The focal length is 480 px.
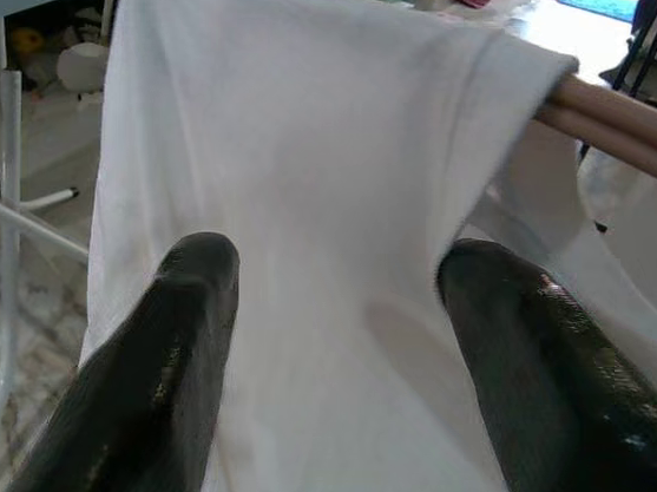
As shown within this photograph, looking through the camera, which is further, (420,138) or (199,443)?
(420,138)

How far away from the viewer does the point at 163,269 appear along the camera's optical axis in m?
0.09

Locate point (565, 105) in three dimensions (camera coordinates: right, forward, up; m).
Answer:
(0.042, 0.086, 0.025)

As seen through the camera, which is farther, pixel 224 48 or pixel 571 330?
pixel 224 48

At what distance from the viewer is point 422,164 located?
105mm

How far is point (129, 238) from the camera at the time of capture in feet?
0.67

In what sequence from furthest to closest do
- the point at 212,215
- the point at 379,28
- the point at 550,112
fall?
the point at 212,215
the point at 379,28
the point at 550,112

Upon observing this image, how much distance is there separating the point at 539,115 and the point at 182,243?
7.5 cm

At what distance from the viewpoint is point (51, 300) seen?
3.482 ft

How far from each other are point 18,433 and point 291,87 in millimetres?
983

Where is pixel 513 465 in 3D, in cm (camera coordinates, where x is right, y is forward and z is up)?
(2.8, 7.4, -3.3)

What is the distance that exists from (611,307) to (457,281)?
0.151 feet

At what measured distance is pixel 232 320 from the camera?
0.10 m

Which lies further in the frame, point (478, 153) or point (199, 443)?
point (478, 153)

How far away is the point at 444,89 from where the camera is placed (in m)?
0.10

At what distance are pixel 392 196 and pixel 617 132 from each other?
48 millimetres

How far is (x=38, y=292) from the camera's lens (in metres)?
1.08

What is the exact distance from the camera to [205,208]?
0.18 meters

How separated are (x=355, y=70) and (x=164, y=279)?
0.232ft

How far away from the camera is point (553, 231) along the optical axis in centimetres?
11.1

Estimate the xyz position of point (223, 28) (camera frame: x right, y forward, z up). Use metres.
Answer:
(-0.034, 0.154, 0.071)

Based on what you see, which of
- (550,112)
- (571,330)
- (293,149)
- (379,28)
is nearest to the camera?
(571,330)

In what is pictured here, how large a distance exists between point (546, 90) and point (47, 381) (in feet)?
3.50
